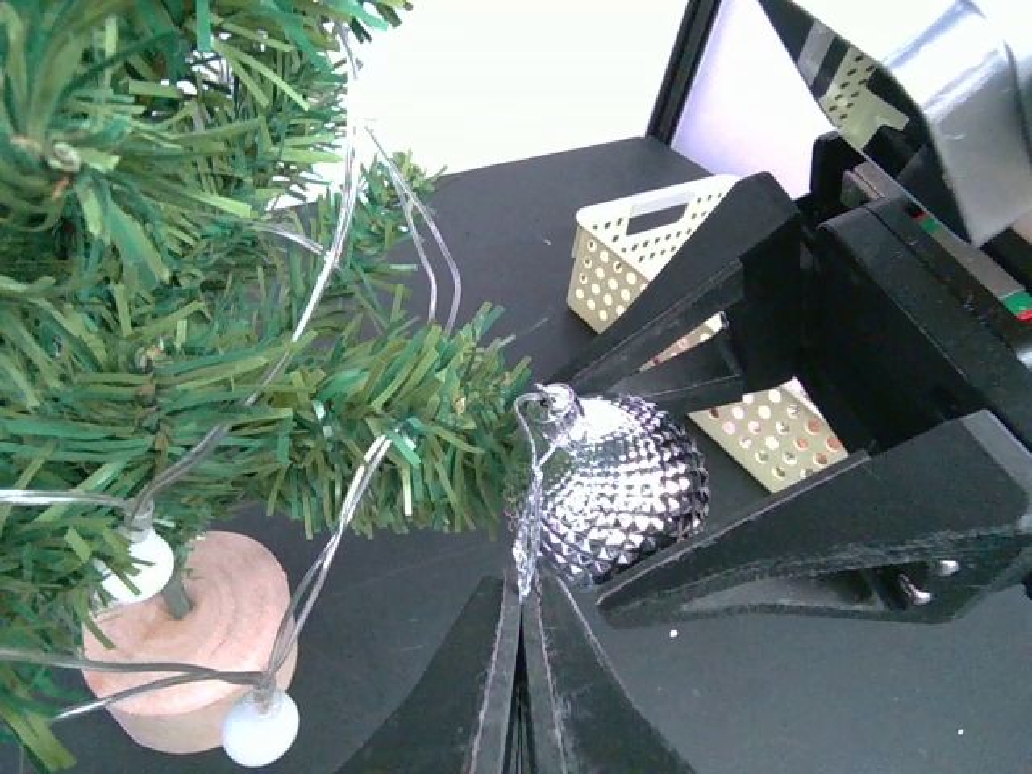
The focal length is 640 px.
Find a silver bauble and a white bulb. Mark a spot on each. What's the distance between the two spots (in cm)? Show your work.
Silver bauble: at (624, 479), depth ≈ 13.2 cm
White bulb: at (260, 737), depth ≈ 14.1 cm
Difference in the image plane ≈ 10.0 cm
Depth difference = 14.1 − 13.2 = 0.9 cm
Distance = √(difference in the image plane² + depth difference²) = √(10.0² + 0.9²) = 10.0 cm
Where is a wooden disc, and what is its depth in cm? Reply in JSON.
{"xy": [237, 587], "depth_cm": 27.3}
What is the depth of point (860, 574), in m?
0.137
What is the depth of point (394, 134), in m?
0.644
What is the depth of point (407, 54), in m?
0.594
